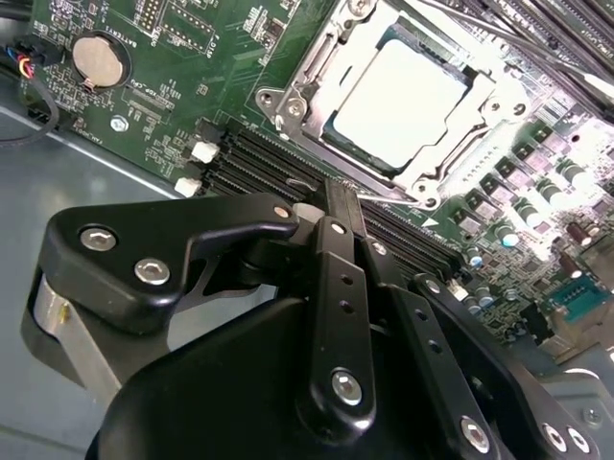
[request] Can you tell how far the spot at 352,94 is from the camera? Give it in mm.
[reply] About 155 mm
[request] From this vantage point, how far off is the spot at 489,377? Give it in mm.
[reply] About 93 mm
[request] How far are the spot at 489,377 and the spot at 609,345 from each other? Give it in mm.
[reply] About 153 mm
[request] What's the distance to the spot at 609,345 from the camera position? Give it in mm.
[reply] About 194 mm
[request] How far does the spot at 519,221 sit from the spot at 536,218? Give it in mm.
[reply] About 11 mm
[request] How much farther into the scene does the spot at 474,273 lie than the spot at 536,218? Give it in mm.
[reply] About 33 mm
